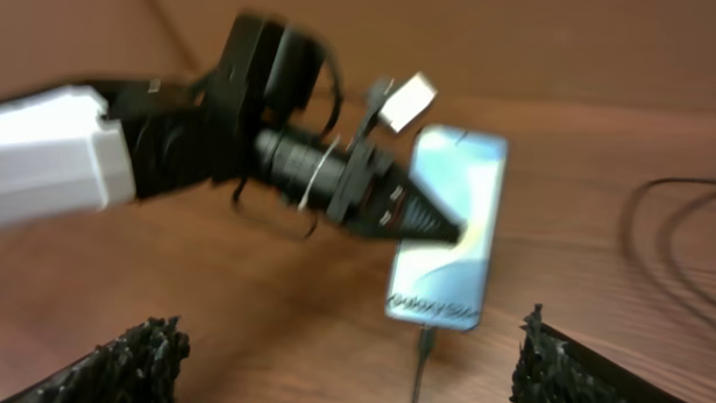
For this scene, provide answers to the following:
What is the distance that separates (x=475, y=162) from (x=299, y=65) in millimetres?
159

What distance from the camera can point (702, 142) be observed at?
0.51 meters

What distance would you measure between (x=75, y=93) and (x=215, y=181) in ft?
0.32

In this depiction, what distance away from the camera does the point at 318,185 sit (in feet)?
0.92

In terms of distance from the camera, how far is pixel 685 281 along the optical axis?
41.5 centimetres

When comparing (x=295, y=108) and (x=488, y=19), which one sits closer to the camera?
(x=295, y=108)

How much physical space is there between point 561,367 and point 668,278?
0.46 m

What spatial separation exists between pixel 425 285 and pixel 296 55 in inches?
7.65

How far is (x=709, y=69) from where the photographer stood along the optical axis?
1.637 ft

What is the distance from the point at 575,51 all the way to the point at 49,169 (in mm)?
629

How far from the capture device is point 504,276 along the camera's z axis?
18.39 inches

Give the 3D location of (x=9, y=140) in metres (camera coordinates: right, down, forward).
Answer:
(-0.173, -0.030, 0.183)

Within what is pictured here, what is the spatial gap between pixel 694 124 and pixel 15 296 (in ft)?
3.66

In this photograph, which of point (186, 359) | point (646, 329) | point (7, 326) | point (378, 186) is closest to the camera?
point (378, 186)

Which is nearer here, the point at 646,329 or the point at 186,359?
the point at 646,329

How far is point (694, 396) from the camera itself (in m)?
0.36

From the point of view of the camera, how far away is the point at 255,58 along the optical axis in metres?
0.26

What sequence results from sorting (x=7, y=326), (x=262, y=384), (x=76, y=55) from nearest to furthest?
(x=262, y=384) → (x=7, y=326) → (x=76, y=55)

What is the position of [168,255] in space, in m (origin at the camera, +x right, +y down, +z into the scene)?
(-0.316, 0.090, 0.623)

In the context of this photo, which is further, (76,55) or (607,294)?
(76,55)

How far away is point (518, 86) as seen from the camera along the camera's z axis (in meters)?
0.63

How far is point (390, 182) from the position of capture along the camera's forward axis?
0.26 metres

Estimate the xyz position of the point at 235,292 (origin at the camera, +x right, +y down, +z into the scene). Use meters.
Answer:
(-0.178, 0.133, 0.547)
